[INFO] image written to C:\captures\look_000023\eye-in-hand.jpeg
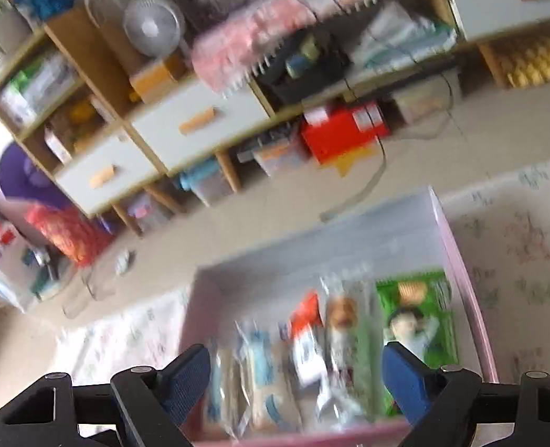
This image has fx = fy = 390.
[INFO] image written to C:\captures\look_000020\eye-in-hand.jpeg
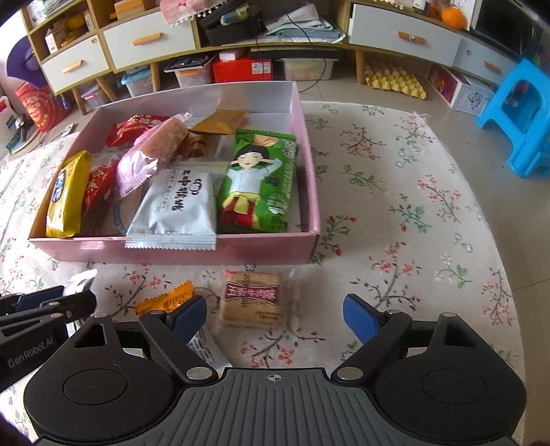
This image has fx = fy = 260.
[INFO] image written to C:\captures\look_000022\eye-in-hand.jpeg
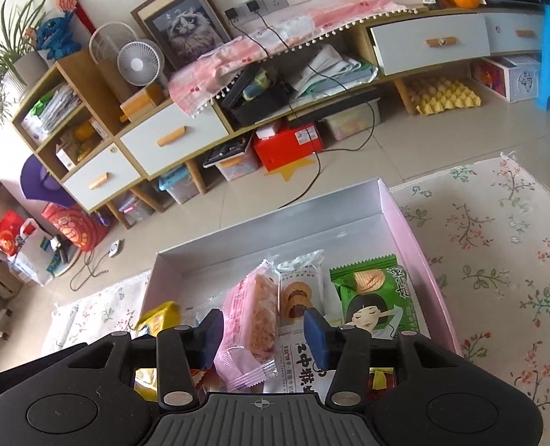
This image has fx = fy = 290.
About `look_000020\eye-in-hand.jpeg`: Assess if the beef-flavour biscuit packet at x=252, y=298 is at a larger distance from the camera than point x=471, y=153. no
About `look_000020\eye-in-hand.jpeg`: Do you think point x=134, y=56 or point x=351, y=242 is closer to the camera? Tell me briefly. Point x=351, y=242, by the look of it.
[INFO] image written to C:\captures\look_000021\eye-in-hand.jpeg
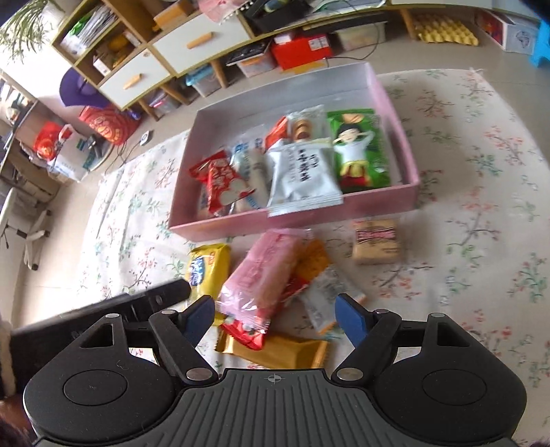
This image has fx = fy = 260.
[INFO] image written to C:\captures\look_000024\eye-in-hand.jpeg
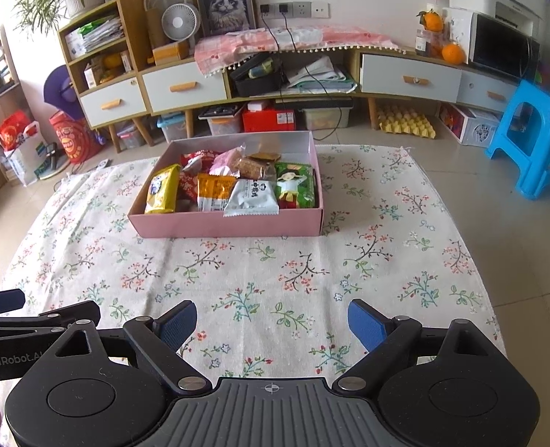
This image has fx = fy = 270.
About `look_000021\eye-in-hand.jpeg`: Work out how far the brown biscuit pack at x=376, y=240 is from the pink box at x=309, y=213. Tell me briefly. Just about 6.4 cm.
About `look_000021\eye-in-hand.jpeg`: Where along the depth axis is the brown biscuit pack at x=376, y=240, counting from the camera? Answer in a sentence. It's roughly 20.0 cm from the lens.
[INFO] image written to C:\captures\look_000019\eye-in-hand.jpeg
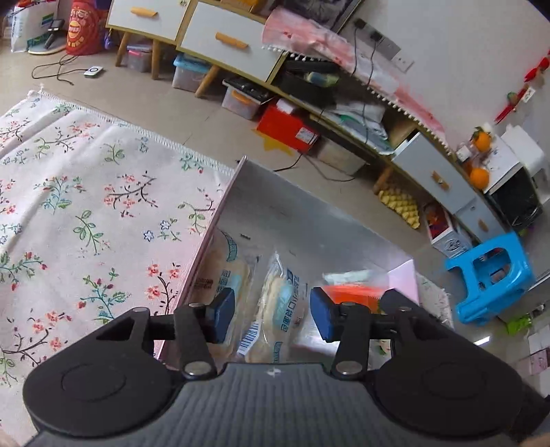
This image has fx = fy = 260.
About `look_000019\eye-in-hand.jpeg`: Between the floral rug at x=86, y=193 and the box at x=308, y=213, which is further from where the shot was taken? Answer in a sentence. I think the box.
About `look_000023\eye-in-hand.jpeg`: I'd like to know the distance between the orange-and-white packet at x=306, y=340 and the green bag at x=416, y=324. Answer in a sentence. They're about 9.1 cm apart.
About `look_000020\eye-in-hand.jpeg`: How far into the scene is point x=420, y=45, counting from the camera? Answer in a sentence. It's 64.2 cm away.
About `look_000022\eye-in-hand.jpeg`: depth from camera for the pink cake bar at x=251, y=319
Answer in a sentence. It's 17.3 cm away.
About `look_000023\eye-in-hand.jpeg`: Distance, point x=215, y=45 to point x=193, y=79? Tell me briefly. About 10.9 cm.
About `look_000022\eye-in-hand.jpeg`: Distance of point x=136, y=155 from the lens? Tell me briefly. Approximately 95.2 cm.
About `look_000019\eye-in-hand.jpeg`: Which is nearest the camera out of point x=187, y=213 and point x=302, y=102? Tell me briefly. Looks like point x=187, y=213.
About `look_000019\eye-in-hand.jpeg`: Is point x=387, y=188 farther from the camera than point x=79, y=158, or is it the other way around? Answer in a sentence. Point x=387, y=188 is farther.
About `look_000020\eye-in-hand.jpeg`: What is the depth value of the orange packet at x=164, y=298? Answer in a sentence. Its depth is about 17.1 cm.
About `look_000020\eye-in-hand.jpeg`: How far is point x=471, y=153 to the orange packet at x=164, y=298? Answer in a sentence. I get 106.1 cm.
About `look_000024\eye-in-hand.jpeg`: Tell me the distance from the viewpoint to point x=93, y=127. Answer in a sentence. It's roughly 112.3 cm from the lens.
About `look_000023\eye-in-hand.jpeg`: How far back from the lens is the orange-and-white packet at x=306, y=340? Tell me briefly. Somewhere near 29.4 cm.
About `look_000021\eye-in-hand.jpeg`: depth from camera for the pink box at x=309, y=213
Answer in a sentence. I'd estimate 22.6 cm.
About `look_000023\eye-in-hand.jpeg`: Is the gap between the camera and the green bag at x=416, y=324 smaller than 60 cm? yes
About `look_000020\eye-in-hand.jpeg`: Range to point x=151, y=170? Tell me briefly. Somewhere near 15.4 cm.
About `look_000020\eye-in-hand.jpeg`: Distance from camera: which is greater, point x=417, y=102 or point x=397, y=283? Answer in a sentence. That would be point x=417, y=102.
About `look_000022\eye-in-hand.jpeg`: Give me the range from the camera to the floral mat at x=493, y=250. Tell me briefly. Depth: 19.5 cm.
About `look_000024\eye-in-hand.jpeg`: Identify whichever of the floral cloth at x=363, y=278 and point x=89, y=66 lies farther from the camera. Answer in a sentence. My answer is point x=89, y=66.
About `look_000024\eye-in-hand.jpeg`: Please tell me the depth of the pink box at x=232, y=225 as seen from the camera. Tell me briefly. 32.7 cm from the camera.
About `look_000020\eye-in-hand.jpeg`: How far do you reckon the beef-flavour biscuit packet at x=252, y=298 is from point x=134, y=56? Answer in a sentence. I'd say 105.9 cm.
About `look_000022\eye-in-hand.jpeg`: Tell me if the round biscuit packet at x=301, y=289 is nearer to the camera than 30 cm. yes
